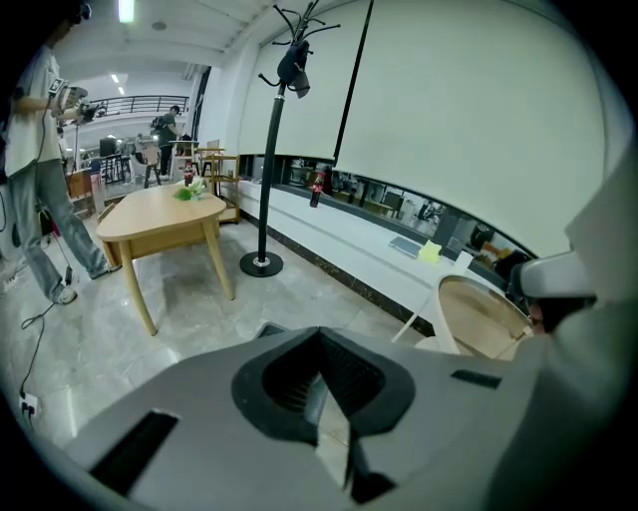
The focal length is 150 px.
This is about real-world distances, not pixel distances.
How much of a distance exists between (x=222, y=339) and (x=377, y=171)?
1.188 m

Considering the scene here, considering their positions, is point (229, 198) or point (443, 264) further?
point (229, 198)

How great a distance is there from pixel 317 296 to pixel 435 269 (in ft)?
2.064

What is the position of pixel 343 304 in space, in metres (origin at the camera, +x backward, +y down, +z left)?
(-0.838, 0.285, -0.146)

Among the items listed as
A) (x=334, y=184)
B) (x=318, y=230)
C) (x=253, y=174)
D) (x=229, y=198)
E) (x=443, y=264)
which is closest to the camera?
(x=443, y=264)

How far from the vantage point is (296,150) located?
1.151m

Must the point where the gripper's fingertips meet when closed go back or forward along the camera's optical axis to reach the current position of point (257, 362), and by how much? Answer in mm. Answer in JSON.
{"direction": "back", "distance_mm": 53}

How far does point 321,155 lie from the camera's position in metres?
1.025

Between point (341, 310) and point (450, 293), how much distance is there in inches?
21.04

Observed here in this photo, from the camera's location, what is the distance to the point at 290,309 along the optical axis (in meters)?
0.729

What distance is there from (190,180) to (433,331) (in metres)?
1.786

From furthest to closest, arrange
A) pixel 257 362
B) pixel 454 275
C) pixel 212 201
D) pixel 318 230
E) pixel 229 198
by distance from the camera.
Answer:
pixel 229 198 → pixel 318 230 → pixel 212 201 → pixel 454 275 → pixel 257 362

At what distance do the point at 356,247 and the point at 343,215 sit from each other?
31.0cm

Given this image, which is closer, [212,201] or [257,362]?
[257,362]

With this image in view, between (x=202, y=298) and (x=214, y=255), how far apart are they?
0.957 feet

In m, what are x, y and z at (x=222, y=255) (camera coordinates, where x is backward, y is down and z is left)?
(-0.975, 0.004, 0.682)

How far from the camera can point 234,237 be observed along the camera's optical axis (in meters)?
1.250

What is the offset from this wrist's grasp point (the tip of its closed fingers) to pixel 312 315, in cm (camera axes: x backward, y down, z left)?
(-61.6, 25.1, 3.6)

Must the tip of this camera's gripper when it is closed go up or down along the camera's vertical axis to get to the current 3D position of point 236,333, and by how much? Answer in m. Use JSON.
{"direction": "down", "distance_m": 0.274}

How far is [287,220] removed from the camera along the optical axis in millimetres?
1179

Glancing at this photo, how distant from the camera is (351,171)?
929 mm

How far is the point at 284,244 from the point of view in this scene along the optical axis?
128.8 centimetres

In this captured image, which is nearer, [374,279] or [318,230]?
[374,279]

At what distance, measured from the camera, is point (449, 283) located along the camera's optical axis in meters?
0.402

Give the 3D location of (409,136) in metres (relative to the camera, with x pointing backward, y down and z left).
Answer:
(-0.643, -0.677, -0.516)

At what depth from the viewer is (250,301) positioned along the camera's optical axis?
0.707 metres

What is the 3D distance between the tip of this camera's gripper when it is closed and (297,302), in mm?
709
